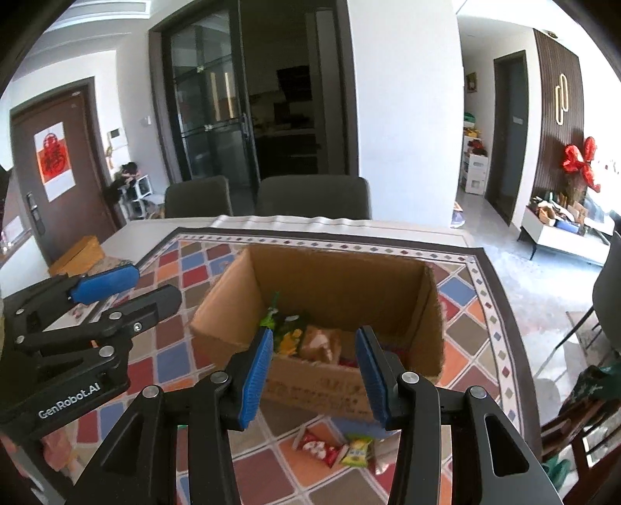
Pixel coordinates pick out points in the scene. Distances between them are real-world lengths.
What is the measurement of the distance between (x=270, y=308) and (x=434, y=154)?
1263 mm

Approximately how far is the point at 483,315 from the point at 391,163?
1.097 metres

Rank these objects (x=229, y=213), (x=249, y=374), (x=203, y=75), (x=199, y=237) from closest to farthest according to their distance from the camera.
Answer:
(x=249, y=374), (x=199, y=237), (x=229, y=213), (x=203, y=75)

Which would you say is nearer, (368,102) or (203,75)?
(368,102)

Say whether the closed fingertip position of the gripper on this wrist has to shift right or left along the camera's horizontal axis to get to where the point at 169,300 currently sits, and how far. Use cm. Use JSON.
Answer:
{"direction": "left", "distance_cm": 8.6}

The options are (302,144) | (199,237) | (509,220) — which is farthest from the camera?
(302,144)

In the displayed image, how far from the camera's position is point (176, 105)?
133.0cm

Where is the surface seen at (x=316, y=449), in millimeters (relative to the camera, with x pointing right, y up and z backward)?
(3, -201, -210)

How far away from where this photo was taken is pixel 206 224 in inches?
29.65

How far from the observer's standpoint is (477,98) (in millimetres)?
2308

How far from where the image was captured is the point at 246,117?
4.324 ft

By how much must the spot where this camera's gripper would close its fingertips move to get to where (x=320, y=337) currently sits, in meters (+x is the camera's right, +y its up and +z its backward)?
(0.008, -0.056, -0.179)

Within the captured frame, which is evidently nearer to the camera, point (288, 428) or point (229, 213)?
point (288, 428)

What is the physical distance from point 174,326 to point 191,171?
5.868 ft

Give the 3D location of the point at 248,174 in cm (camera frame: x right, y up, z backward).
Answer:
(-46.9, 67.2, -159.2)

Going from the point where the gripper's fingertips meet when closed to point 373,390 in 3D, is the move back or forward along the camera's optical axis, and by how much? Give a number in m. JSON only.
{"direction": "back", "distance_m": 0.049}

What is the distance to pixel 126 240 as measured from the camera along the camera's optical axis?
757 millimetres

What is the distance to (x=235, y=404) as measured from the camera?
0.066 m

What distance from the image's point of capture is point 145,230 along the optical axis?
0.807 meters

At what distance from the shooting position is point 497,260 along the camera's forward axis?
158.9cm

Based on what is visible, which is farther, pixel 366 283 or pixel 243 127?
pixel 243 127

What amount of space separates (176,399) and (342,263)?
0.777 feet

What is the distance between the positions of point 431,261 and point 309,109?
10.518ft

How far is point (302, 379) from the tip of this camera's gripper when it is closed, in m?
0.083

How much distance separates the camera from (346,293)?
30.7cm

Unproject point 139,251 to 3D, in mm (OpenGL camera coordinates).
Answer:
(-597, 55, -660)

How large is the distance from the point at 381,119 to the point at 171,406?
137.6 centimetres
